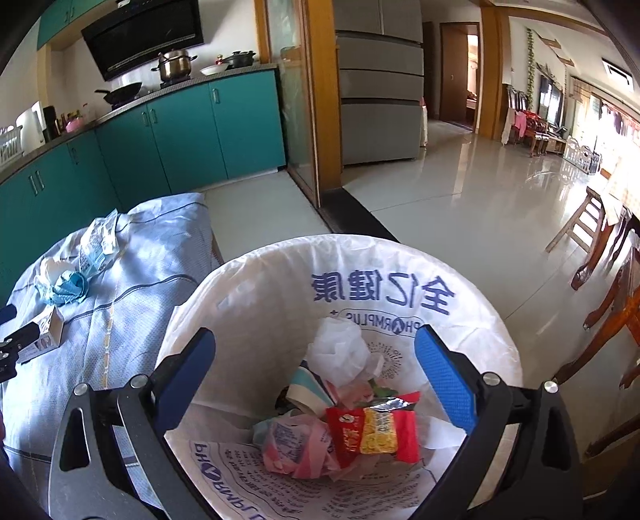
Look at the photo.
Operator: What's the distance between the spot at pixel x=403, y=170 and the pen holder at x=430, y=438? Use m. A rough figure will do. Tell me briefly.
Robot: I can't see the pen holder here.
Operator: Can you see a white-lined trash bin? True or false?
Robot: True.
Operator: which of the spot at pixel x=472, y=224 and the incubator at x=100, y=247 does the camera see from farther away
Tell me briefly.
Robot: I don't see any incubator in this image.
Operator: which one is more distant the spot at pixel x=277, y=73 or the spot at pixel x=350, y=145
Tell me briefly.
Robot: I'd go with the spot at pixel x=350, y=145.
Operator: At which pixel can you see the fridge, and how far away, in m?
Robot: x=380, y=92, 1.3m
